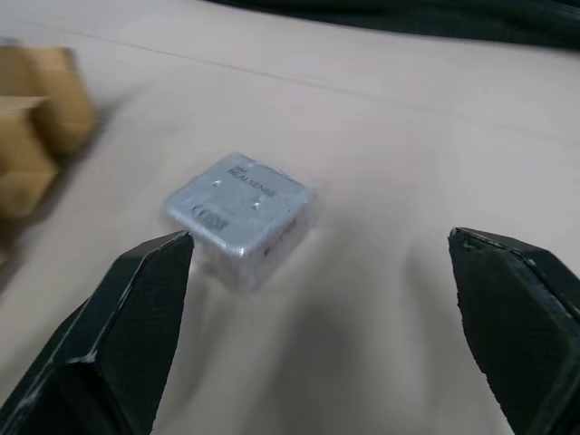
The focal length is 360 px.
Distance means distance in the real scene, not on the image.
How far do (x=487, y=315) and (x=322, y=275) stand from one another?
59 millimetres

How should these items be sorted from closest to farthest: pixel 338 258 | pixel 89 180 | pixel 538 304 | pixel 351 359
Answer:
pixel 538 304
pixel 351 359
pixel 338 258
pixel 89 180

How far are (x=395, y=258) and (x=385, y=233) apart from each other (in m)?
0.012

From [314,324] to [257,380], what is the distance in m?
0.025

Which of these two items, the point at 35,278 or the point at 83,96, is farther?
the point at 83,96

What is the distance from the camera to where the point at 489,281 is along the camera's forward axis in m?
0.078

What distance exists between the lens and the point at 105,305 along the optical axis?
0.202ft

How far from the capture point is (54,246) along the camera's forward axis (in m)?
0.136

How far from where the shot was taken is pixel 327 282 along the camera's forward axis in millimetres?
127

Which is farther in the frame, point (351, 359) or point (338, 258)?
point (338, 258)

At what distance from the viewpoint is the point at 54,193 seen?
0.512 ft

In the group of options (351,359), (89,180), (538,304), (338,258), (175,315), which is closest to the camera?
(538,304)

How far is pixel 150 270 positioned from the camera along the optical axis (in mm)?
73

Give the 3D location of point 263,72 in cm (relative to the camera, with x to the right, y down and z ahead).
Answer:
(-1.4, -9.4, 23.7)

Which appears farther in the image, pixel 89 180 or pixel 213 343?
pixel 89 180

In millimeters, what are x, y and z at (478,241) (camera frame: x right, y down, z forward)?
(46, 6, 84)

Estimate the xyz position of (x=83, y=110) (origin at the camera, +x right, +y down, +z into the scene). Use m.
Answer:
(-0.094, -0.049, 0.168)

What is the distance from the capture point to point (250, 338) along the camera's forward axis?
0.371ft

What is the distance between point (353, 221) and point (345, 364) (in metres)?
0.057

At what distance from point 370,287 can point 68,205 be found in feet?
0.417

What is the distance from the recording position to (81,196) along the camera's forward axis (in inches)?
6.09

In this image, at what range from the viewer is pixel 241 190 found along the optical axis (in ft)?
0.422

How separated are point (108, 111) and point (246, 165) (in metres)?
0.111
